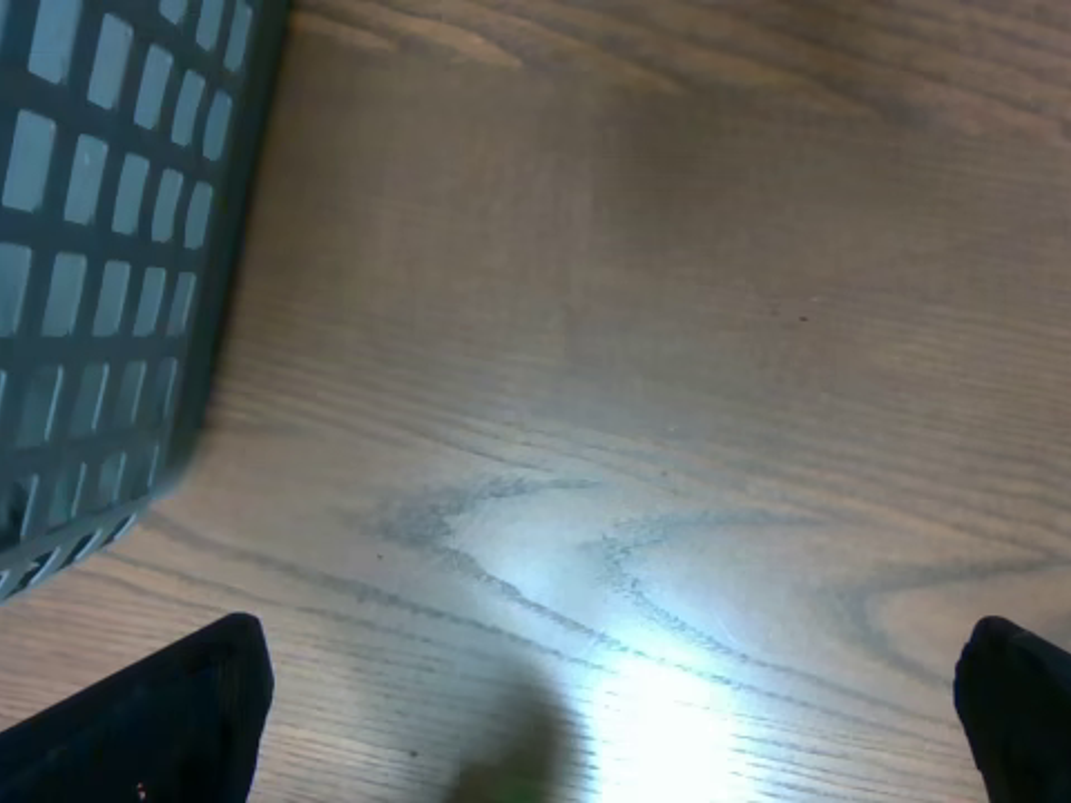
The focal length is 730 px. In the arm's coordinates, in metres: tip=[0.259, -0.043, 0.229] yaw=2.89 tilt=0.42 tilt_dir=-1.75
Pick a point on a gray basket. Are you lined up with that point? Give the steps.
Gray basket: at (79, 103)
Going straight down, the gripper lands at: (622, 455)
Offset right in the picture ≈ -0.158 m
Offset up in the picture ≈ 0.115 m
Picture right, in the arm's axes = (cos(yaw), sin(yaw)) = (cos(2.89), sin(2.89)) = (-0.969, 0.249)
Picture up, in the arm's axes = (-sin(yaw), cos(yaw)) = (-0.249, -0.969)
Move = offset right · picture right + offset up · picture up = -0.158 · (-0.969, 0.249) + 0.115 · (-0.249, -0.969) = (0.124, -0.151) m
New position = tip + move = (0.259, -0.043) + (0.124, -0.151) = (0.383, -0.194) m
Length of the move = √(0.124² + (-0.151)²) = 0.195 m
Lined up (within 0.02 m)? 0.195 ≥ 0.02, so no
